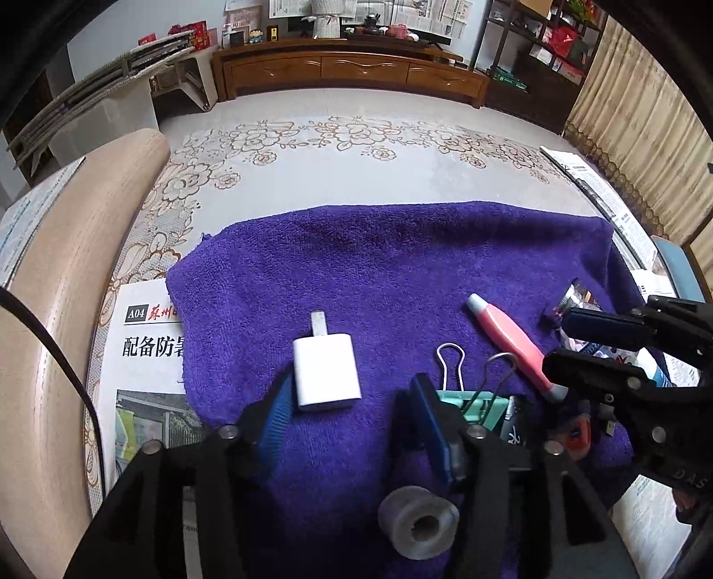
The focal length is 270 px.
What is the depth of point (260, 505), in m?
0.099
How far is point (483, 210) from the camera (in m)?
0.156
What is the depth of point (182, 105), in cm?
116.3
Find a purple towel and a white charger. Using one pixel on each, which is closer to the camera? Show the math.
Purple towel: pixel (392, 274), depth ≈ 16.0 cm
White charger: pixel (325, 364), depth ≈ 10.8 cm
Compare the depths: 10.8 < 16.0
Closer to the camera: white charger
